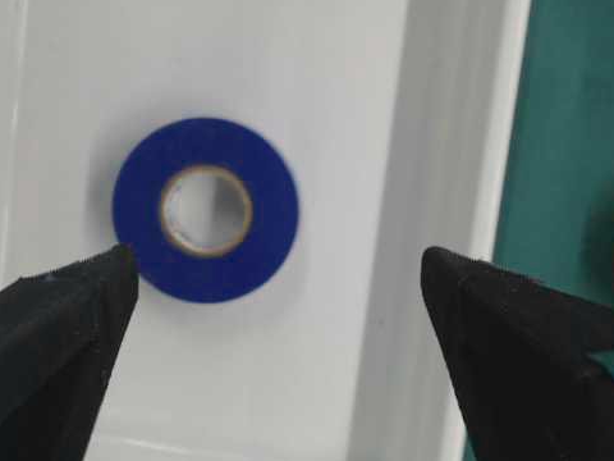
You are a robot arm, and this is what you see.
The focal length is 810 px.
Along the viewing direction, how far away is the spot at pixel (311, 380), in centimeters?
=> roughly 35.3 centimeters
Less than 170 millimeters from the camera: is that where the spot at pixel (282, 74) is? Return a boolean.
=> false
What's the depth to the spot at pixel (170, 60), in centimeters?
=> roughly 34.3 centimeters
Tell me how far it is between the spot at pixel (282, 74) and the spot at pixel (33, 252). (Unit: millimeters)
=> roughly 133 millimeters
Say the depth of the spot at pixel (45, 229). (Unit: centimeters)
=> roughly 35.1 centimeters
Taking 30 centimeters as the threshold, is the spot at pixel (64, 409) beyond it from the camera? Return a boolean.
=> false
